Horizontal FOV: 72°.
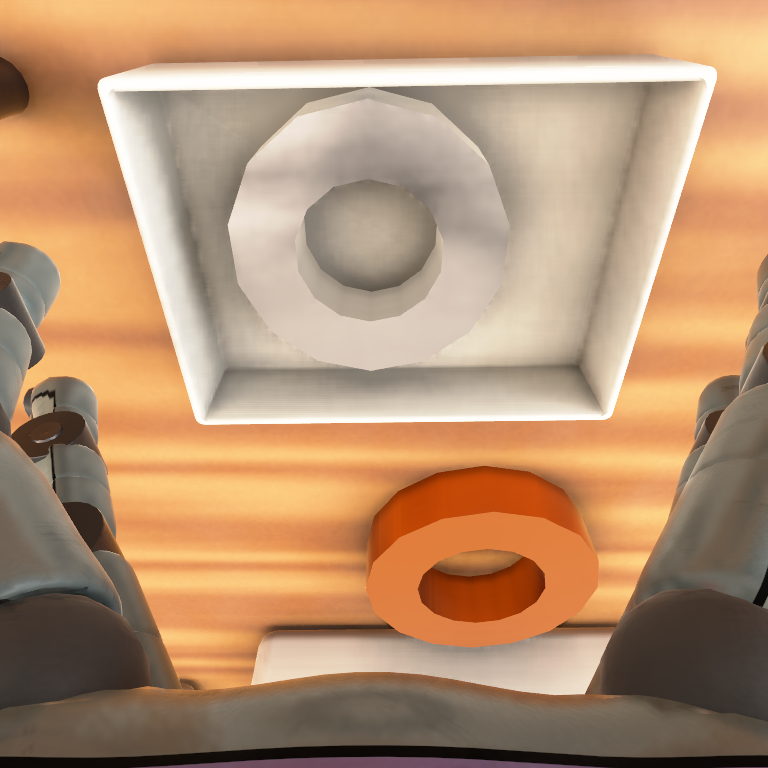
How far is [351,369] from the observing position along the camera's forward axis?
0.214 metres

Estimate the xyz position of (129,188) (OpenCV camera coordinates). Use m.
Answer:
(-0.068, -0.052, 0.141)

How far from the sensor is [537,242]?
18.4 centimetres

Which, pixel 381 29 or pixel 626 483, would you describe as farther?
pixel 626 483

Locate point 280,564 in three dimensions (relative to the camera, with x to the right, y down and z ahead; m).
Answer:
(-0.059, 0.102, 0.299)

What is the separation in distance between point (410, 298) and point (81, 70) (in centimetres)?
11.9

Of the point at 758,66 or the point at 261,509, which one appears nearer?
the point at 758,66

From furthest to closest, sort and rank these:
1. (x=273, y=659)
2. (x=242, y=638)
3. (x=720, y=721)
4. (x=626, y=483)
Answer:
1. (x=242, y=638)
2. (x=273, y=659)
3. (x=626, y=483)
4. (x=720, y=721)

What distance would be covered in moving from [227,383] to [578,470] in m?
0.168

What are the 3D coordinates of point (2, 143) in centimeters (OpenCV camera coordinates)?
(-12.1, -7.6, 16.7)

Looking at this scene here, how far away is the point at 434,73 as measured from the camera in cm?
12.6

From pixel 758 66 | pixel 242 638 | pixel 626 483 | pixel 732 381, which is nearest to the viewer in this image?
pixel 732 381

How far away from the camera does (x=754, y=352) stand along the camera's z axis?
8.4 centimetres

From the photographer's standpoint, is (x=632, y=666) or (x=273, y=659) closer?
(x=632, y=666)

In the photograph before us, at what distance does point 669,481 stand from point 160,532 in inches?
10.34

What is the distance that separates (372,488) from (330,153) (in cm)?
16.4

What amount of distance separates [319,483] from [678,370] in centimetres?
16.9

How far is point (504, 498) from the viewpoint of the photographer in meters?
0.237

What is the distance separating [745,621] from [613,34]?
0.164m

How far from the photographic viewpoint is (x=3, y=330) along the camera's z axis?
3.58 inches

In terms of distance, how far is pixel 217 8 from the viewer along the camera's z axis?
14.7cm

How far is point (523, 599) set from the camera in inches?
11.01

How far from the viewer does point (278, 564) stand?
299 mm
